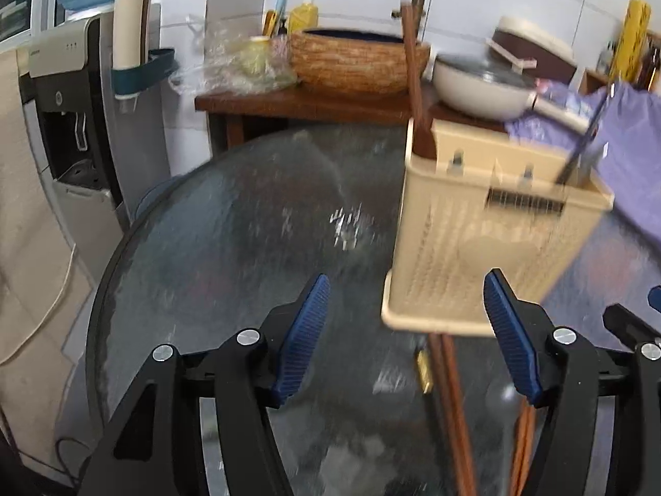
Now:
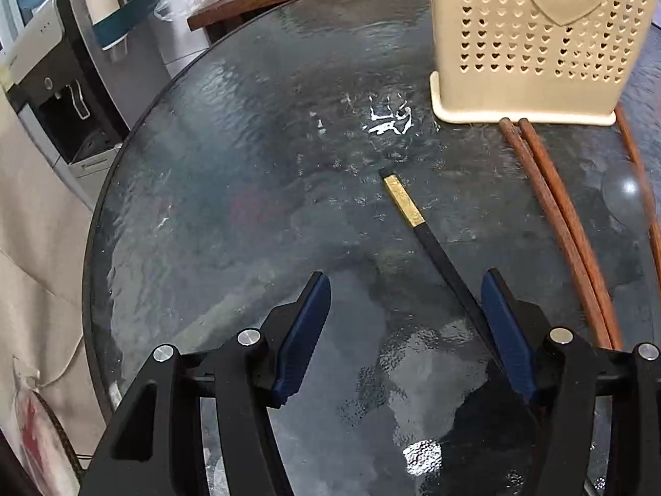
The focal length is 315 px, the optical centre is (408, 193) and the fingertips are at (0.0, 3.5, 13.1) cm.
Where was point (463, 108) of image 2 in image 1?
[402, 314]
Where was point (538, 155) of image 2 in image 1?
[448, 362]
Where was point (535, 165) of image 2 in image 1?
[443, 369]
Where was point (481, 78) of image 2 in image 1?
[418, 302]
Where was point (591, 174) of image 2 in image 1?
[484, 377]
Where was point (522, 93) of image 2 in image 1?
[447, 313]
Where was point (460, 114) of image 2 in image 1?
[399, 318]
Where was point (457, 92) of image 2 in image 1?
[400, 305]
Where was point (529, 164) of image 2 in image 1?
[438, 367]
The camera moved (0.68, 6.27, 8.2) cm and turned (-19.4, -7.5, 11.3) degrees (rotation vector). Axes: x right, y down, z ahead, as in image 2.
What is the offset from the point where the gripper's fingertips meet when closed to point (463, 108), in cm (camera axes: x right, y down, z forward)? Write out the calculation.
In image 1: (402, 314)
Lens distortion: too large to triangulate
Depth ~ 18.7 cm
Right of the camera ~ 3.4 cm
Down from the camera ~ -5.2 cm
From the fingertips = (right, down, depth) - fingertips = (3.4, -5.2, 18.7) - (0.0, 3.5, 13.1) = (3.4, -8.7, 5.6) cm
Between the fingers? no
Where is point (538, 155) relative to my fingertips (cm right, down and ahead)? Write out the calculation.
In image 1: (448, 362)
Lens distortion: too large to triangulate
Depth ~ 16.5 cm
Right of the camera ~ 7.3 cm
Down from the camera ~ -2.2 cm
From the fingertips = (right, down, depth) - fingertips = (7.3, -2.2, 16.5) - (0.0, 3.5, 13.1) = (7.3, -5.7, 3.4) cm
Between the fingers? no
